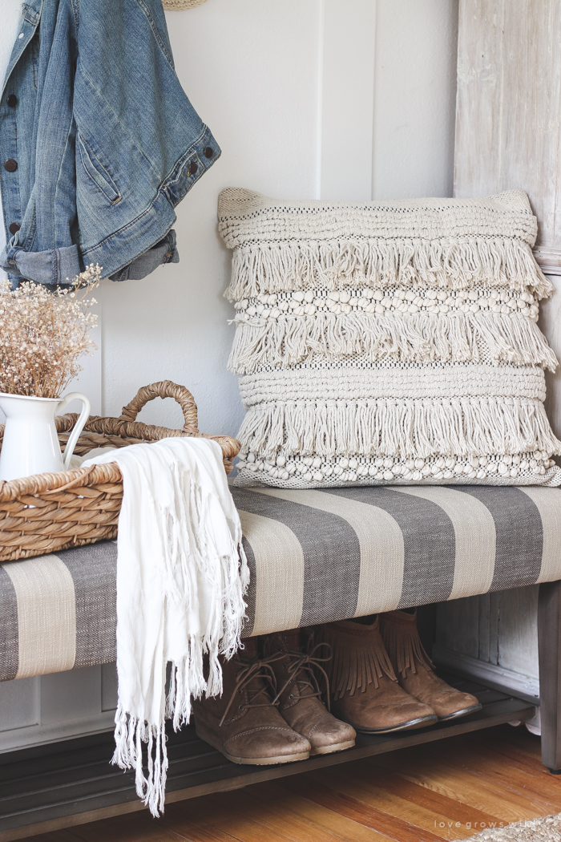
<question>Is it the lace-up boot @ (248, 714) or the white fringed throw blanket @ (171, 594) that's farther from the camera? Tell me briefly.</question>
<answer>the lace-up boot</answer>
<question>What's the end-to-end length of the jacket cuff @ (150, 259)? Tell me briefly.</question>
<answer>It measures roughly 0.12 m.</answer>
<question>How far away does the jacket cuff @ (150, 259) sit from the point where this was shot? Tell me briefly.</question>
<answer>2.03 m, roughly.</answer>
